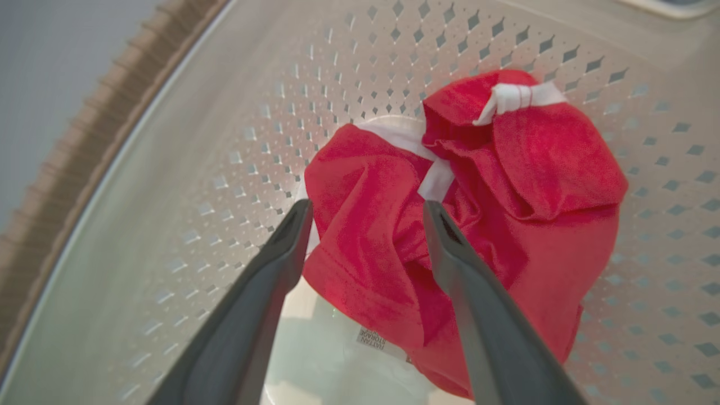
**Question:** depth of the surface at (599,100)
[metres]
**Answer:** 0.143 m

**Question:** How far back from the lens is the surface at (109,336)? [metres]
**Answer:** 0.195 m

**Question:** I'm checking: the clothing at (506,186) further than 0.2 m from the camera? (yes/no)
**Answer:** No

